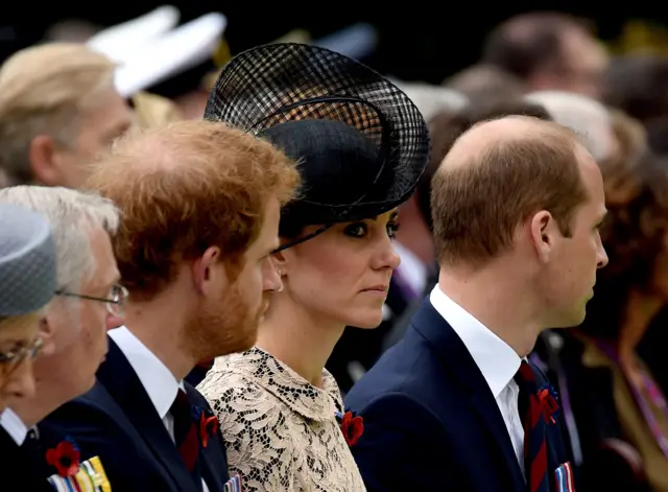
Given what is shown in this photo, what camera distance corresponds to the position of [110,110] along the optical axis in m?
12.2

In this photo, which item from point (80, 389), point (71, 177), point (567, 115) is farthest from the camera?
point (567, 115)

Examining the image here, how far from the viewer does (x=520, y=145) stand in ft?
27.8

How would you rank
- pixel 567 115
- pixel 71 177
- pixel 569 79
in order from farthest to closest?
pixel 569 79
pixel 567 115
pixel 71 177

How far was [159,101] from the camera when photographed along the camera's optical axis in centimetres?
1491

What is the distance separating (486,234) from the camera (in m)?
8.45

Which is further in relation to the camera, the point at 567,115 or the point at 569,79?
the point at 569,79

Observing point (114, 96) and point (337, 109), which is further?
point (114, 96)

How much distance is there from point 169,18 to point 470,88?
97.8 inches

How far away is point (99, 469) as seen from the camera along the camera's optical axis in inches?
253

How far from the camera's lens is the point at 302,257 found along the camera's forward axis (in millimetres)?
7750

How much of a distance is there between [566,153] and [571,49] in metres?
12.8

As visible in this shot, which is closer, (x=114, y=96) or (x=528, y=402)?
(x=528, y=402)

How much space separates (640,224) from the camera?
492 inches

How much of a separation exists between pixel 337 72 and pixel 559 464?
3.89ft

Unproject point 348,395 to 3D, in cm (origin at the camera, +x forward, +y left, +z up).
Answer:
(847, -4, -38)

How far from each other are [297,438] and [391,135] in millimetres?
994

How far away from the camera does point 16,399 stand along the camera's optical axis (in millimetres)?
5883

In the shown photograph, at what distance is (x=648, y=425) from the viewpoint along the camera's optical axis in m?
12.7

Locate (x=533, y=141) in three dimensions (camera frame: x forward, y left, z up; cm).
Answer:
(849, -51, 27)

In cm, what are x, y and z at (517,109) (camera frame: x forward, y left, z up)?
(1090, -60, 45)

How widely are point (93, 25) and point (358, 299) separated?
15169 mm

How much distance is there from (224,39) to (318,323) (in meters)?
12.1
